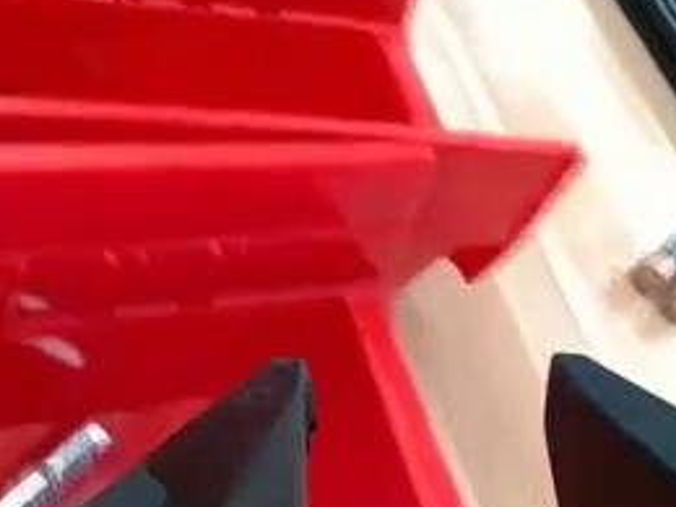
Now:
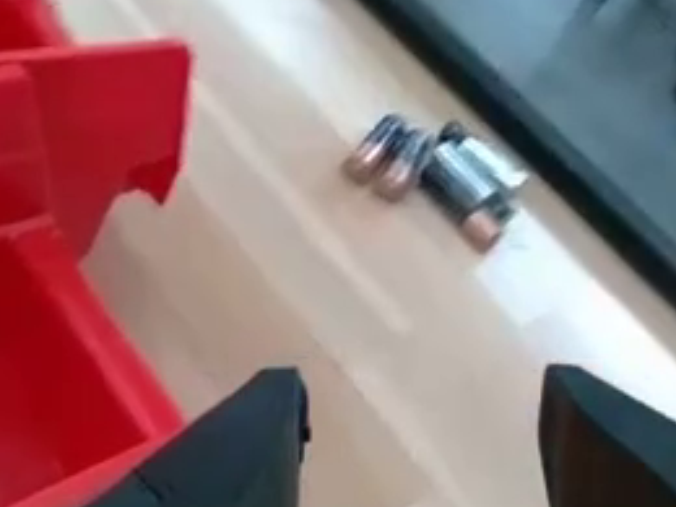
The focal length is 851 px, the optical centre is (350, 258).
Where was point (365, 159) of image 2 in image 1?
[658, 271]
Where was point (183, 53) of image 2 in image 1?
[569, 157]
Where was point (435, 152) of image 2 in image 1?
out of view
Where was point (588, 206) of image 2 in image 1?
out of view
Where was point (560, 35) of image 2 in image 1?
out of view
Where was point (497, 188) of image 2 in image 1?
out of view
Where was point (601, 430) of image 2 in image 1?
on the gripper
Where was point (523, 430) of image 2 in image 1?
out of view
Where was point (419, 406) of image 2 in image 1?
out of view
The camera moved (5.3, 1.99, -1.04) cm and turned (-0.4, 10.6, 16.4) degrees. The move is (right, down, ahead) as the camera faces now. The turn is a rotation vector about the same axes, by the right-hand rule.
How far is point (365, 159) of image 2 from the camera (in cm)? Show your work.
In image 1: (658, 271)
Lens distortion: small
Without the rotation = (658, 271) rotated by (0.4, -10.6, -16.4) degrees = (482, 203)
Shift in x = 482 - 365 = 117 px
Pixels from centre = 482 - 350 = 132 px
Depth = (focal length × move right - pixels from centre × move ahead) / shift = (851 × 5.3 - 132 × (-1.04)) / 117 = (4510.3 - (-137.28)) / 117 = 4647.58 / 117 = 39.7 cm
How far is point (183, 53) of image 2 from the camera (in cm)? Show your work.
In image 1: (569, 157)
Lens distortion: small
Without the rotation = (569, 157) rotated by (0.4, -10.6, -16.4) degrees = (372, 120)
Shift in x = 372 - 183 = 189 px
Pixels from centre = 372 - 350 = 22 px
Depth = (focal length × move right - pixels from centre × move ahead) / shift = (851 × 5.3 - 22 × (-1.04)) / 189 = (4510.3 - (-22.88)) / 189 = 4533.18 / 189 = 24.0 cm
